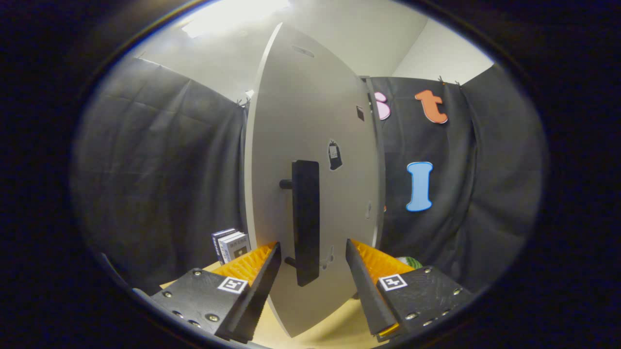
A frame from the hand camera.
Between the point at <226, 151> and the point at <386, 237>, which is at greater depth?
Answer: The point at <226, 151>
